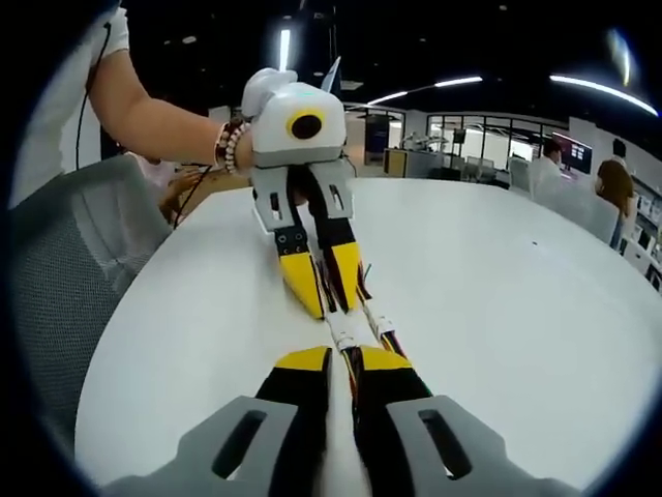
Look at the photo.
Q1. Is the spot at [333, 329] more than 0.06 m from where the picture was taken? Return a boolean.
A1. true

Q2. Please verify whether the lens is less than 3 m from the spot at [433, 130]. Return a boolean.
A2. false

Q3. What distance is the spot at [446, 173] from the camera at?
A3. The range from the camera to the spot at [446, 173] is 4.390 m.

Q4. Pick the farther one: the spot at [204, 352] or the spot at [403, 319].
A4. For the spot at [204, 352] versus the spot at [403, 319], the deeper object is the spot at [403, 319].

Q5. Range to the spot at [459, 270]?
A5. The depth of the spot at [459, 270] is 0.205 m.

Q6. the depth at the spot at [238, 291]?
A6. Measured from the camera, the spot at [238, 291] is 0.174 m away.

